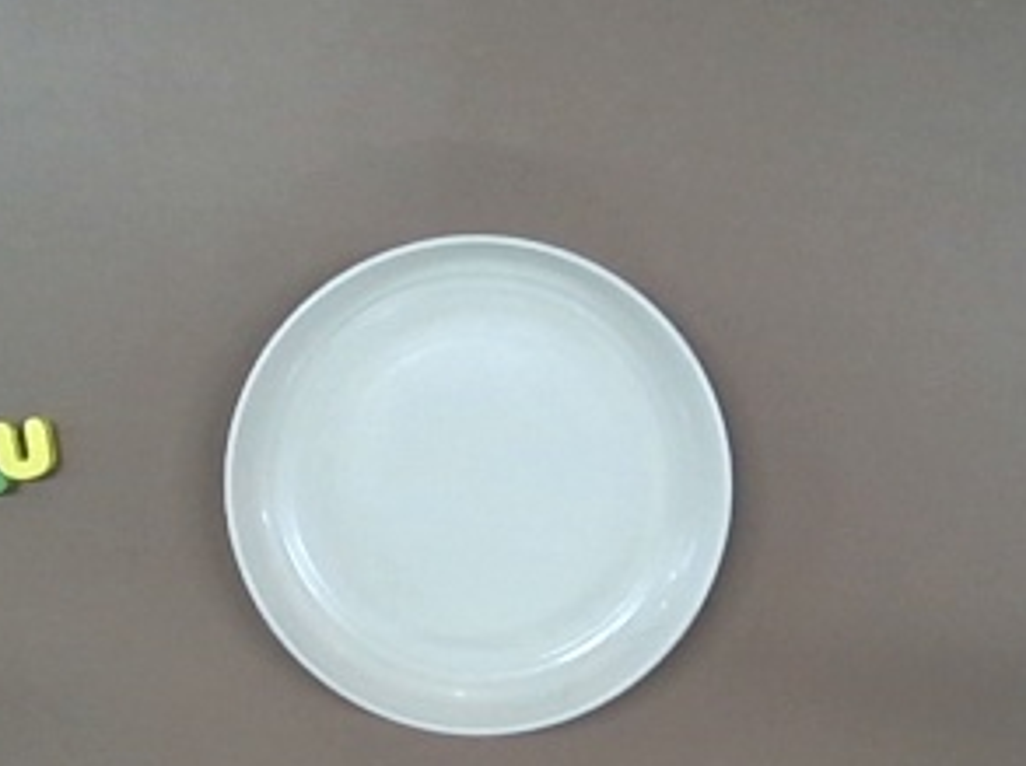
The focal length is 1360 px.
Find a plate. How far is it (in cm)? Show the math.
Pixel: (481, 459)
Endpoints: (225, 484), (730, 484)
Size in the image = 730 - 225 = 505 px
Real size ~ 19.9 cm
Distance from the camera = focal length * real size / size in the image = 1360 * 19.9 / 505 = 53.6 cm
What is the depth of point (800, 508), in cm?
55.7
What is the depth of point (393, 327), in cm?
54.2
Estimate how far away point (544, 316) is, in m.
0.539
